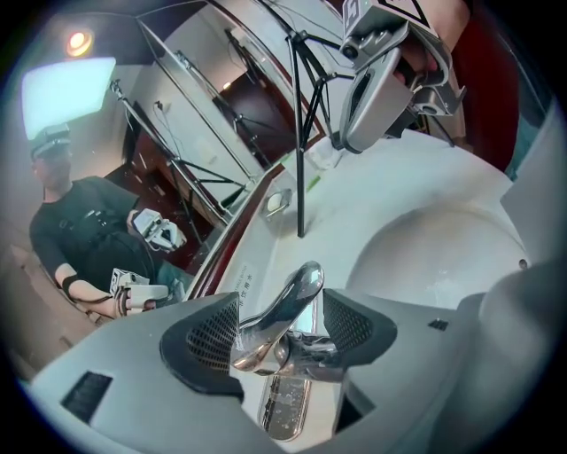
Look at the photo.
The faucet lever @ x=285, y=306 from pixel x=321, y=161, distance? (Unit: cm) Digits only.
54.3

Distance from pixel x=341, y=262 to pixel x=302, y=251? (Unit: cm) Digits only.
9.2

Looking at this photo, is pixel x=302, y=251 or the faucet lever @ x=285, y=306 farther from where the picture was taken?
pixel x=302, y=251

From the viewpoint of this shot, is pixel x=384, y=187 under 40 cm away?
yes

I want the one farther from the camera, pixel x=377, y=265 or pixel x=248, y=181.
pixel x=248, y=181

Could you estimate how far pixel x=341, y=262 is from the camera? (Unit: cm) Digits only.
21.5

Say the depth of pixel x=215, y=249. (Unit: cm) Digits only.
21.5

Camera distance of pixel x=321, y=161? (Unit: cm) Digits only.
50.3

